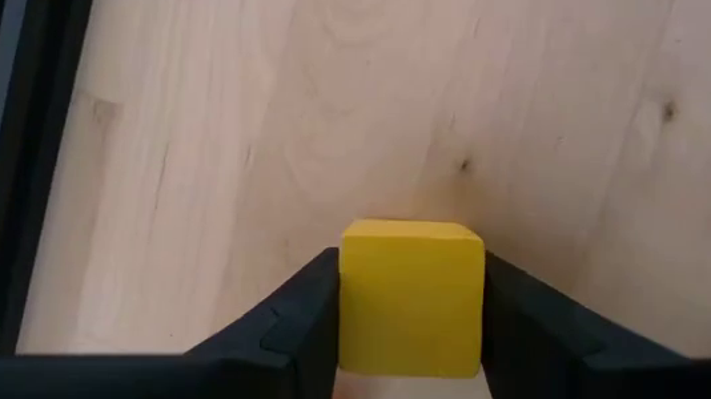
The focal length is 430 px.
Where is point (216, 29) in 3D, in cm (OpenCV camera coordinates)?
(-4.0, -4.8, 12.4)

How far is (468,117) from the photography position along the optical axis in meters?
0.111

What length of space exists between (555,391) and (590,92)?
0.074 m

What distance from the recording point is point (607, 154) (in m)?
0.104

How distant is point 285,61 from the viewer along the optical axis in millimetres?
120

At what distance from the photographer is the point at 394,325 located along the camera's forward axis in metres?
0.087

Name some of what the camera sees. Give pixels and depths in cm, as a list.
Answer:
- yellow cube (412, 295): 8.7 cm

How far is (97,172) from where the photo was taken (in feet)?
0.442

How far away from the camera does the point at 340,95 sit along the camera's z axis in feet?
0.385

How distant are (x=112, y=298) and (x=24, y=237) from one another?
1.33 inches

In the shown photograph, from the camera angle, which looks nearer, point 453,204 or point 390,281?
point 390,281

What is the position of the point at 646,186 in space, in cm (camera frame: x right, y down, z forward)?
(7.1, -0.3, 10.3)

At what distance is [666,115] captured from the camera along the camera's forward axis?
0.330 feet

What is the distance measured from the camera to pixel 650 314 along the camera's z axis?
0.104 meters

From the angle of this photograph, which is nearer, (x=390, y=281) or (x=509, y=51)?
(x=390, y=281)

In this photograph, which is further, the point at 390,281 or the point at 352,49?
the point at 352,49

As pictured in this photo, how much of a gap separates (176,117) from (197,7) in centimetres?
3.2
